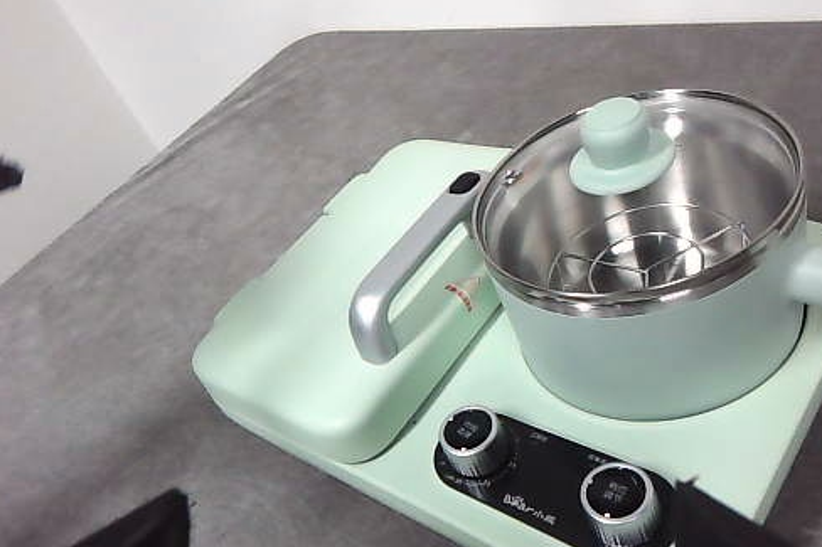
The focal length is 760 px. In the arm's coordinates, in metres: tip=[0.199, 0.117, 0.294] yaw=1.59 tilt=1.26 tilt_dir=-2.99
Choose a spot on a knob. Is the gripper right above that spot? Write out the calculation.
Knob: at (620, 500)
Going straight down, the gripper lands: below the picture
Gap right in the picture ≈ 0.017 m
Gap up in the picture ≈ 0.137 m
Picture right, in the arm's axes = (cos(yaw), sin(yaw)) = (cos(1.59), sin(1.59)) = (-0.019, 1.000)
Picture up, in the arm's axes = (-sin(yaw), cos(yaw)) = (-1.000, -0.019)
Move = gap right * picture right + gap up * picture up = 0.017 * (-0.019, 1.000) + 0.137 * (-1.000, -0.019) = (-0.137, 0.014) m
Goal = tip + move = (0.199, 0.117) + (-0.137, 0.014) = (0.062, 0.131) m
Distance to move = sqrt((-0.137)^2 + 0.014^2) = 0.138 m
Lined up (within 0.02 m)? 0.138 >= 0.02, so no
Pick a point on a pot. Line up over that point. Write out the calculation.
Pot: at (676, 243)
Going straight down, the gripper lands: below the picture
Gap right in the picture ≈ 0.074 m
Gap up in the picture ≈ 0.241 m
Picture right, in the arm's axes = (cos(yaw), sin(yaw)) = (cos(1.59), sin(1.59)) = (-0.019, 1.000)
Picture up, in the arm's axes = (-sin(yaw), cos(yaw)) = (-1.000, -0.019)
Move = gap right * picture right + gap up * picture up = 0.074 * (-0.019, 1.000) + 0.241 * (-1.000, -0.019) = (-0.242, 0.069) m
Goal = tip + move = (0.199, 0.117) + (-0.242, 0.069) = (-0.043, 0.186) m
Distance to move = sqrt((-0.242)^2 + 0.069^2) = 0.252 m
Lined up before the move (within 0.02 m)? 0.252 >= 0.02, so no
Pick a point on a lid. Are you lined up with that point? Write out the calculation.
Lid: at (649, 197)
Going straight down, the gripper lands: below the picture
Gap right in the picture ≈ 0.067 m
Gap up in the picture ≈ 0.250 m
Picture right, in the arm's axes = (cos(yaw), sin(yaw)) = (cos(1.59), sin(1.59)) = (-0.019, 1.000)
Picture up, in the arm's axes = (-sin(yaw), cos(yaw)) = (-1.000, -0.019)
Move = gap right * picture right + gap up * picture up = 0.067 * (-0.019, 1.000) + 0.250 * (-1.000, -0.019) = (-0.251, 0.062) m
Goal = tip + move = (0.199, 0.117) + (-0.251, 0.062) = (-0.052, 0.179) m
Distance to move = sqrt((-0.251)^2 + 0.062^2) = 0.259 m
Lined up (within 0.02 m)? 0.259 >= 0.02, so no
